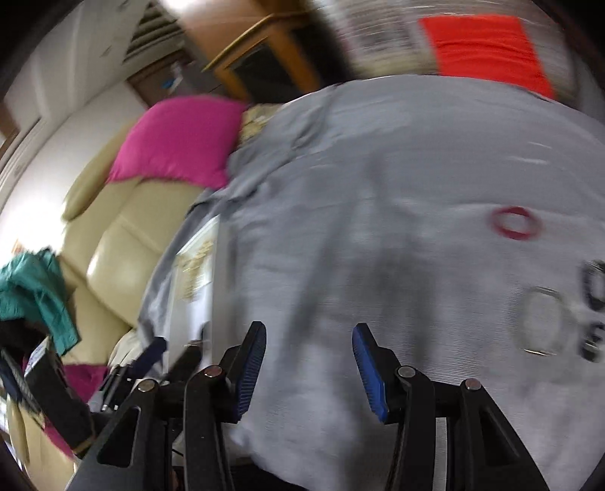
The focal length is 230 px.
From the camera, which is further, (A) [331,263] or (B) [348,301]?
(A) [331,263]

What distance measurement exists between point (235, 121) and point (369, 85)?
41.7 centimetres

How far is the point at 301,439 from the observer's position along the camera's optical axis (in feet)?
0.583

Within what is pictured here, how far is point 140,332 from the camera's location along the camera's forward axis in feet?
1.475

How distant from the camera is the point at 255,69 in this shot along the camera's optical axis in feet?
2.289

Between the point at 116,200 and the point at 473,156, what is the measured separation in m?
0.931

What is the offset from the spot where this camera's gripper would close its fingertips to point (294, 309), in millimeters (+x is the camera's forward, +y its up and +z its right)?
(134, -14, -14)

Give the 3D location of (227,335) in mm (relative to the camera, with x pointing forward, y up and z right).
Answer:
(289, -93, -106)

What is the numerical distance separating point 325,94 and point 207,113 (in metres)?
0.356

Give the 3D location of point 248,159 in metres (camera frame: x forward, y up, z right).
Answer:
(0.565, 0.287, -0.155)

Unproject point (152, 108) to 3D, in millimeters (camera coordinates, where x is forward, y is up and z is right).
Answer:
(506, 519, -506)

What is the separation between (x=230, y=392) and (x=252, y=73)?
3.638 feet

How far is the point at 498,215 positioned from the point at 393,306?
0.167 m

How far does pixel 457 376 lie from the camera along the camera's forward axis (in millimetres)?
143

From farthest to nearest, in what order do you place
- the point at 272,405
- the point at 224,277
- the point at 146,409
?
the point at 224,277 → the point at 272,405 → the point at 146,409

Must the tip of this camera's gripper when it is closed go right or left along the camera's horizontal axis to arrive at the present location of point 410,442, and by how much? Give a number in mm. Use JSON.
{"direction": "right", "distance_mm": 25}

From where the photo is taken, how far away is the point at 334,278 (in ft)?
0.857

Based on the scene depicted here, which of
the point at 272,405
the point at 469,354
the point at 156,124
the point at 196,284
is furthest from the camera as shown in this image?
the point at 156,124

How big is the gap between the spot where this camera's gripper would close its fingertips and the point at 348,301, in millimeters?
114

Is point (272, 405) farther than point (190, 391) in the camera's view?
Yes

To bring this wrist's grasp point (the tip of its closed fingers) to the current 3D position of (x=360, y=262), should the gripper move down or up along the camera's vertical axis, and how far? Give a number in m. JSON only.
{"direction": "up", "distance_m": 0.040}

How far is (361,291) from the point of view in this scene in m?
0.234

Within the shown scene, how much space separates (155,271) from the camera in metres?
0.513

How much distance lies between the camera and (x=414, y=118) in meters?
0.387

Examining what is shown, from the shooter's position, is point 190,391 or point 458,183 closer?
point 190,391

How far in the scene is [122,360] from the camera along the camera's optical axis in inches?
18.25

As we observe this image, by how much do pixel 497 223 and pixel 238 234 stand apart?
0.417 meters
